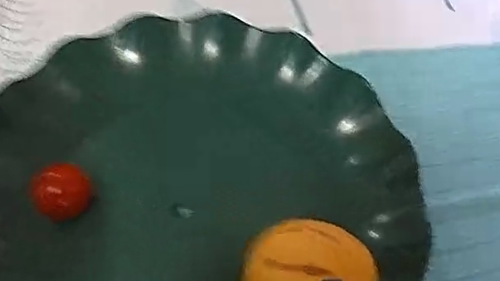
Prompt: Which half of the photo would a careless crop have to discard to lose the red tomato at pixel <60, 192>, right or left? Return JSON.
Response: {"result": "left"}

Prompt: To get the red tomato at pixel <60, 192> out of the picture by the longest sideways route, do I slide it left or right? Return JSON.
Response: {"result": "right"}

